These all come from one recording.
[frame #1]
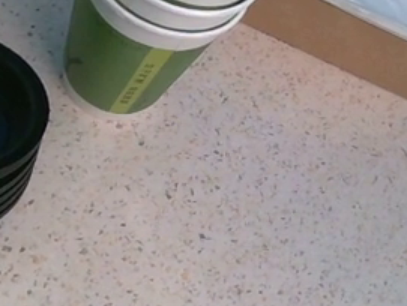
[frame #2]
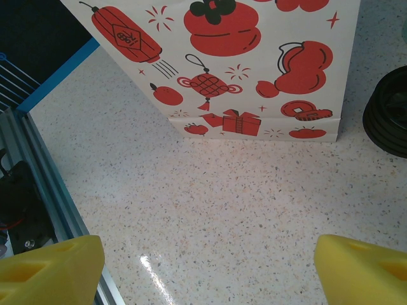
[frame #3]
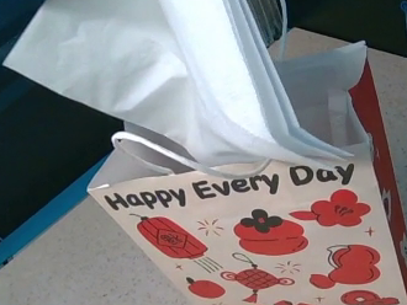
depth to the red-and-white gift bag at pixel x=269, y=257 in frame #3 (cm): 38.6
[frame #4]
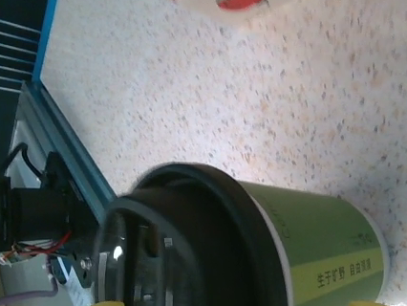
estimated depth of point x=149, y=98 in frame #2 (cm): 29.9
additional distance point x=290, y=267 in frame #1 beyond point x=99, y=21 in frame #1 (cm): 9.0
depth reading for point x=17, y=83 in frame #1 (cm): 27.7
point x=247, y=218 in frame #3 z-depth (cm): 35.5
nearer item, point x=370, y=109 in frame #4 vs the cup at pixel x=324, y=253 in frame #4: cup at pixel x=324, y=253 in frame #4
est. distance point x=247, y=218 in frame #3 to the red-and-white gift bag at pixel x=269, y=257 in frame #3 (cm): 5.2
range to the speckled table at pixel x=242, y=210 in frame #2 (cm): 30.7
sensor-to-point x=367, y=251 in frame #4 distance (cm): 15.3
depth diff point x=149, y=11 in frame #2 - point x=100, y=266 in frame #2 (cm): 8.8
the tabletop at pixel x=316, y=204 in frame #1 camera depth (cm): 39.7
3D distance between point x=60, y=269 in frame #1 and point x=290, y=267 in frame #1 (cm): 14.1
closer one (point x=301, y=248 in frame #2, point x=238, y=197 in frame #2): point x=301, y=248 in frame #2
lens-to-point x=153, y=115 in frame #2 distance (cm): 42.9
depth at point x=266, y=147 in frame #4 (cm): 24.0
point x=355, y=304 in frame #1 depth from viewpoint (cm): 37.5
